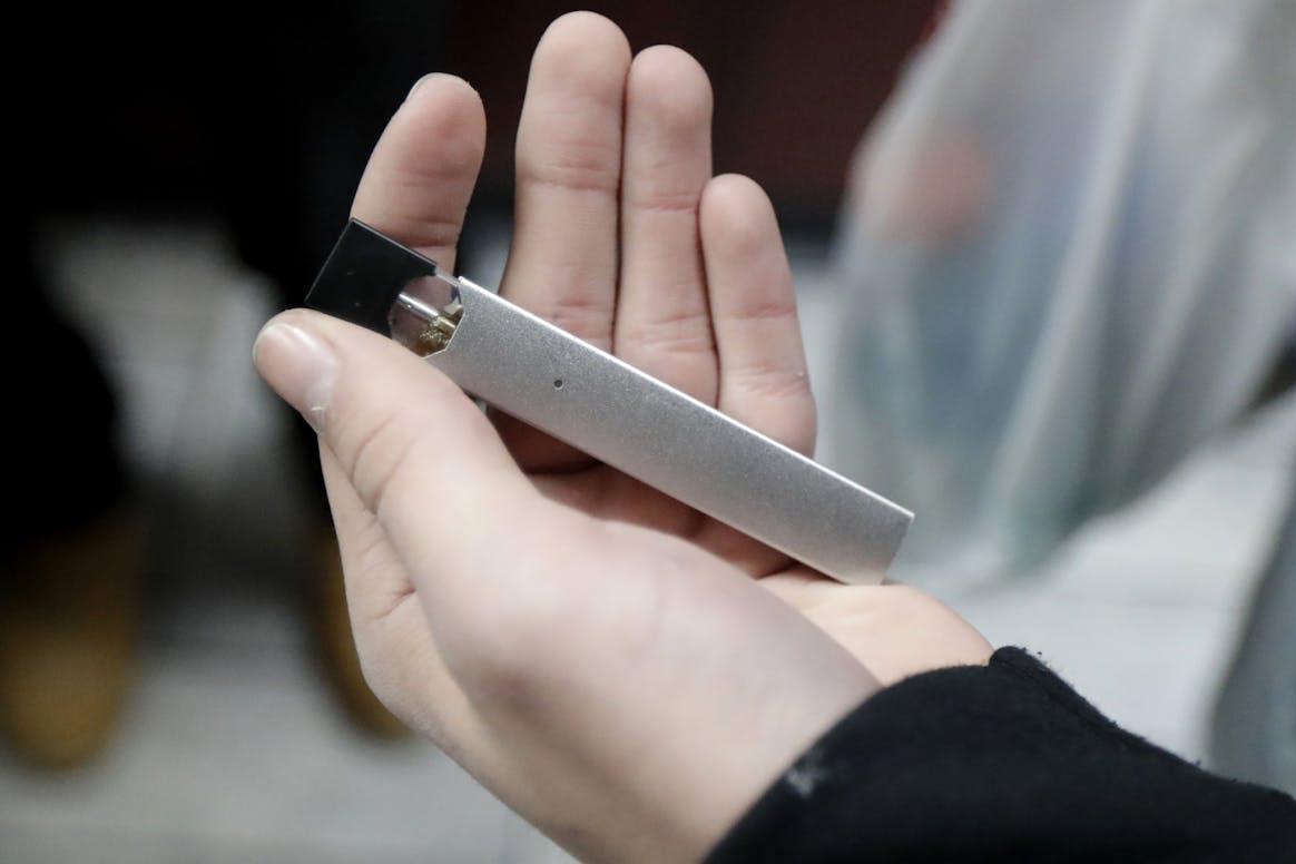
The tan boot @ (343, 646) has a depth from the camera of one hundred sixty-one centimetres.
